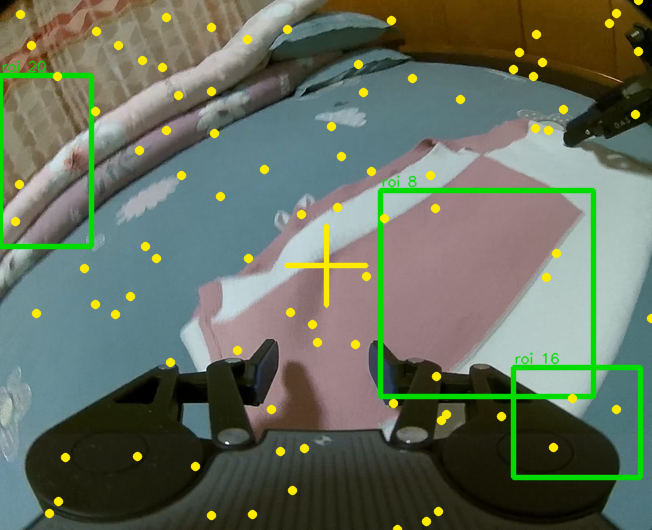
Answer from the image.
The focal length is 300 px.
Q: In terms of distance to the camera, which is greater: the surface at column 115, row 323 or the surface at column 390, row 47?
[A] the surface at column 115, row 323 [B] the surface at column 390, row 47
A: [B]
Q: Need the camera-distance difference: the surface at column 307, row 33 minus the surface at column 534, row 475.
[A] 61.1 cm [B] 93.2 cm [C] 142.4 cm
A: [A]
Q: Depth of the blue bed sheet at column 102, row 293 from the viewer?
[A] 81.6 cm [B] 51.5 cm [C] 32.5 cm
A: [C]
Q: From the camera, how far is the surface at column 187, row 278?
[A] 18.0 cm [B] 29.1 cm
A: [B]
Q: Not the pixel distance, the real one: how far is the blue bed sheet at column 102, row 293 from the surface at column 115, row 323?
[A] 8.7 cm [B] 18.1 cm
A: [A]
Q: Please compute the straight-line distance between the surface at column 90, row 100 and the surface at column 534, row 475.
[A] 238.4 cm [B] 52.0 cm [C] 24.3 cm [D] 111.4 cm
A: [A]
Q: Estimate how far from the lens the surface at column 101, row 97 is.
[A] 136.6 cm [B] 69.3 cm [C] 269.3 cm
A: [A]
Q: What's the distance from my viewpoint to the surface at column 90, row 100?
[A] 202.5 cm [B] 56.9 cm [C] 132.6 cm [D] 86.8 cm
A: [C]
